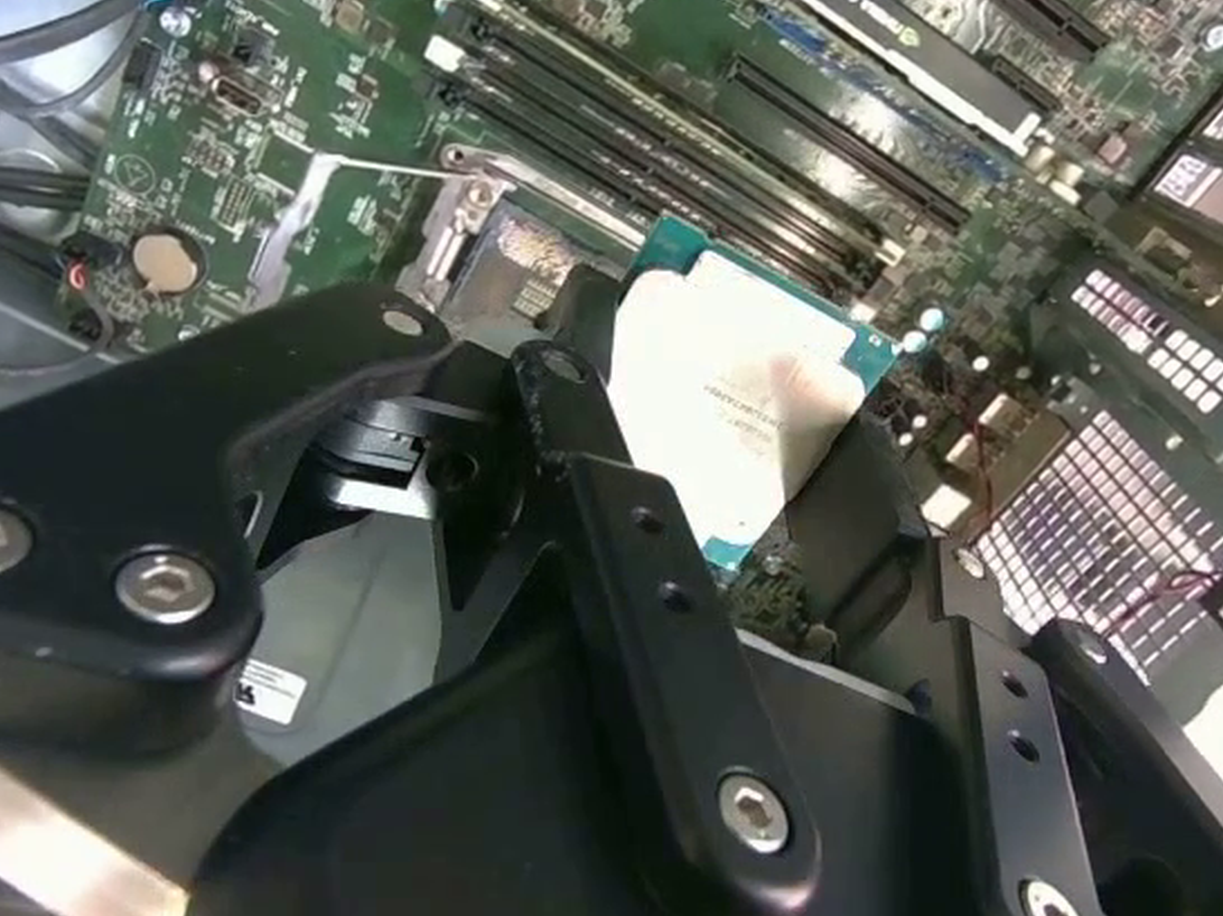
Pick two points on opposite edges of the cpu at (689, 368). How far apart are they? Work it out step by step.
Physical span ≈ 4.2 cm
Opposite edges: (617, 314), (816, 464)
Span in pixels = √((816 - 617)² + (464 - 314)²) = 249 px
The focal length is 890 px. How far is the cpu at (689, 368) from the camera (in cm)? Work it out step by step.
Depth = focal length · physical span / span in pixels = 890 · 4.2 / 249 = 15.0 cm
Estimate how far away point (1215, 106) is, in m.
0.273
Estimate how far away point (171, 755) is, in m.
0.060
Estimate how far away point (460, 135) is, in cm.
27.7
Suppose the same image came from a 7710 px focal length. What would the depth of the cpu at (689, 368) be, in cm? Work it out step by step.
Depth = focal length · physical span / span in pixels = 7710 · 4.2 / 249 = 130.0 cm
